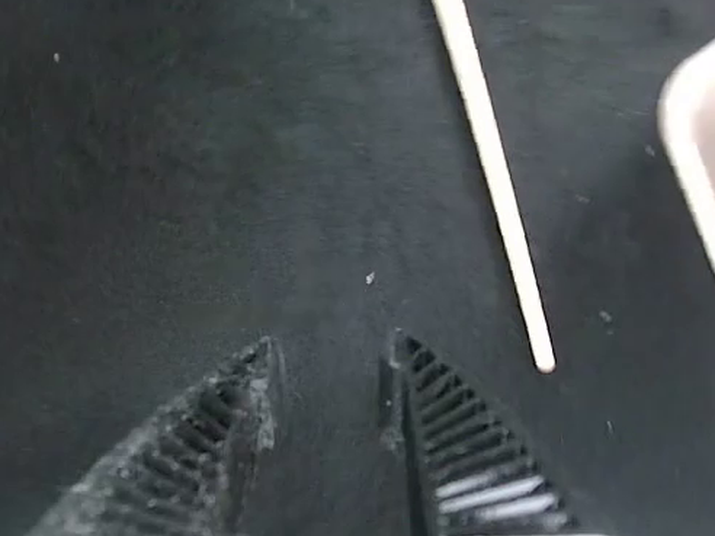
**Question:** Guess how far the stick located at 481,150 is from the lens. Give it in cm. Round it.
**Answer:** 18 cm

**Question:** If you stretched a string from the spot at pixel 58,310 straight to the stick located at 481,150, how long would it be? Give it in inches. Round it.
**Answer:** 5 in

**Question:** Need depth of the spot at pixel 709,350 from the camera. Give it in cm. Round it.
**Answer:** 22 cm

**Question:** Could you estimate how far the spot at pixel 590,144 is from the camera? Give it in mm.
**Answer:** 194 mm

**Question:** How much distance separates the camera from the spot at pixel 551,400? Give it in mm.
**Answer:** 205 mm

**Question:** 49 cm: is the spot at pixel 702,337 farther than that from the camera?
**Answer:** no

